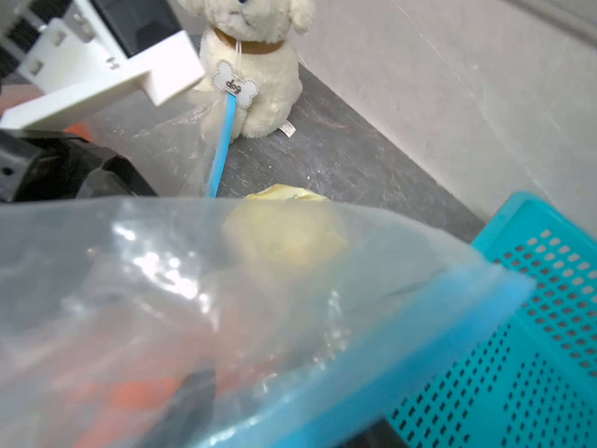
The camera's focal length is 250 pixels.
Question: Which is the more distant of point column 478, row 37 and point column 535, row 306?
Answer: point column 478, row 37

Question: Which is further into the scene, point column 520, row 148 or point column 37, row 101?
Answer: The more distant is point column 520, row 148.

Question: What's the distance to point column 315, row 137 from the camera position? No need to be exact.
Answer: Estimated at 418 mm.

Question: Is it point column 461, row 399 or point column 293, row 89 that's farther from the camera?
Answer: Point column 293, row 89 is farther.

